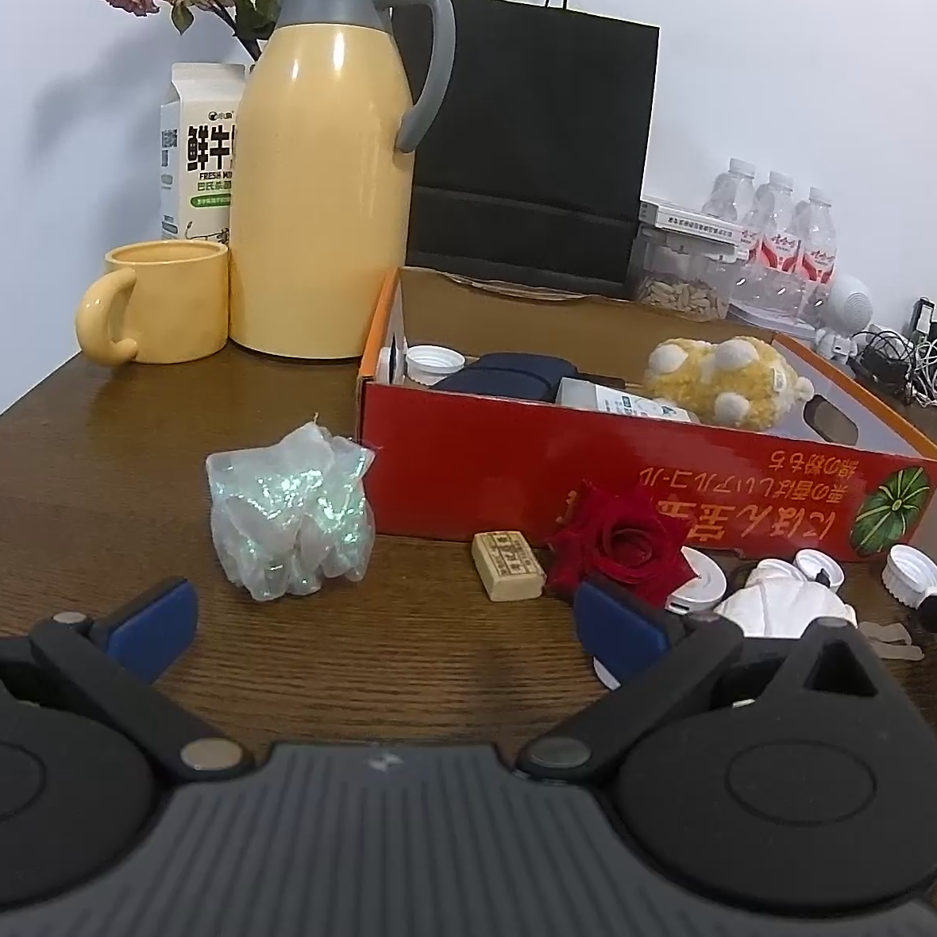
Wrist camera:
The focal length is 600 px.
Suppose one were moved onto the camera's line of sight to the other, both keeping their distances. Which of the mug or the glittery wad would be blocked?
the mug
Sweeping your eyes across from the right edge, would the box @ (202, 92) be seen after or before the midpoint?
after
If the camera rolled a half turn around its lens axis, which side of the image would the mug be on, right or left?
right
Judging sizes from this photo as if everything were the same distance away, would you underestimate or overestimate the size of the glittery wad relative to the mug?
overestimate
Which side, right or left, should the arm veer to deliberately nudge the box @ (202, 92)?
left
